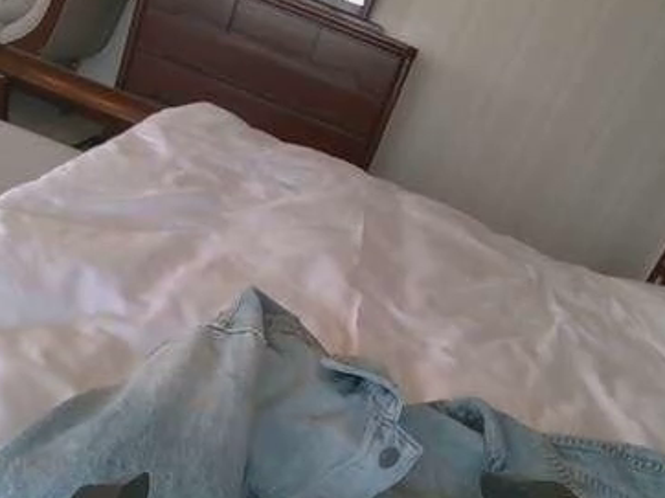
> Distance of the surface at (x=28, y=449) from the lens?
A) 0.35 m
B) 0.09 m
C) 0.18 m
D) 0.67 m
A)
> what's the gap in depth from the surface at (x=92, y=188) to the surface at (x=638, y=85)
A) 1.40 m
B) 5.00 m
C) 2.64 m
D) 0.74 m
C)
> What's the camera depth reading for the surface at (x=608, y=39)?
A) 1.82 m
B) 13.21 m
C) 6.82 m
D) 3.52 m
D)
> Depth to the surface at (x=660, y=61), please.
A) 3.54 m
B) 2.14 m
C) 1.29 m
A)
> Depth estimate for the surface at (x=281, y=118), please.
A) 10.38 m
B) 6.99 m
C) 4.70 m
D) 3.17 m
D)
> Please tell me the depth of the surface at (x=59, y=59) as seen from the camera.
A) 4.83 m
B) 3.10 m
B)
